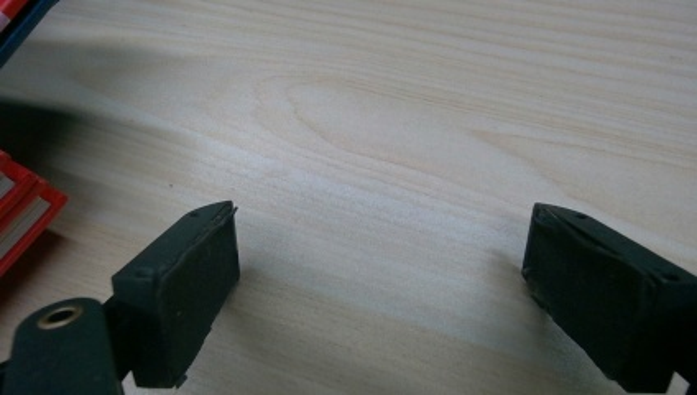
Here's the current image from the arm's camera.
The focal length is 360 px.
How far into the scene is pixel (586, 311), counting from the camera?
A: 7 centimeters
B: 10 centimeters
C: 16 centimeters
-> A
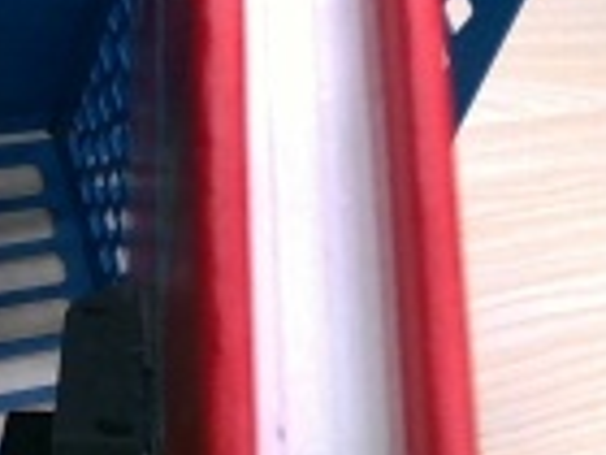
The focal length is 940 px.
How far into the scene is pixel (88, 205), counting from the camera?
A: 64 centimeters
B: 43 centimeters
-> B
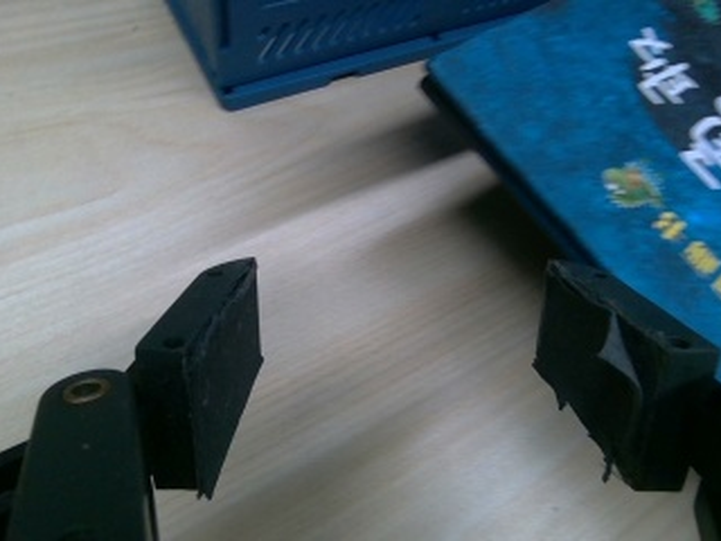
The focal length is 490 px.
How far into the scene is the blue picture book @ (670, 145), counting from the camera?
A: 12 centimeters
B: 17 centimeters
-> A
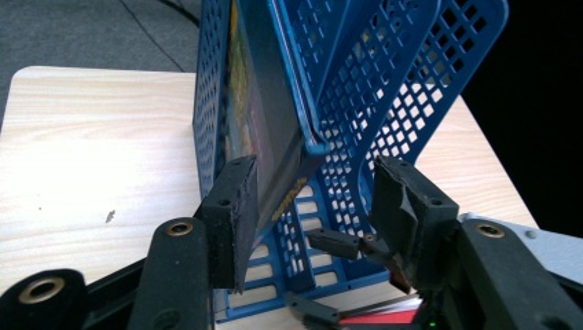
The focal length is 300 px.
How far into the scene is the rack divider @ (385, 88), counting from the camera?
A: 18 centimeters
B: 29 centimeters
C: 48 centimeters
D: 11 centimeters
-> B
